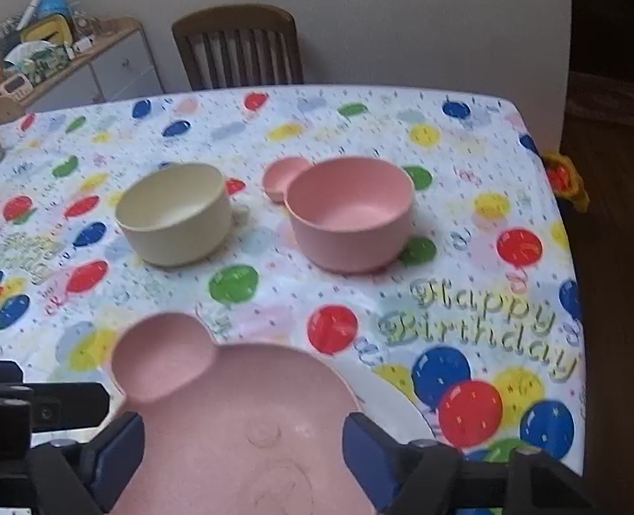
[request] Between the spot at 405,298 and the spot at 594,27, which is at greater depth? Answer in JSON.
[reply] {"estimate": "spot at 594,27"}
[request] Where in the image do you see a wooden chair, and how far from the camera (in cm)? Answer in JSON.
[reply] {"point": [237, 46], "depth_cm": 133.6}
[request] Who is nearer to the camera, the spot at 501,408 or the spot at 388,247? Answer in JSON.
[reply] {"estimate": "spot at 501,408"}
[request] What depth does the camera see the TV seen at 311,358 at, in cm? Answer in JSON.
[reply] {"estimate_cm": null}
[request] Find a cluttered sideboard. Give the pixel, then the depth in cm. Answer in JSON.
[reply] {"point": [76, 61], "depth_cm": 112.1}
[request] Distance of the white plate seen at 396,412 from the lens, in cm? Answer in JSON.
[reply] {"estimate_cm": 27.2}
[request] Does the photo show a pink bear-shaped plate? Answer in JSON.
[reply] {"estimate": true}
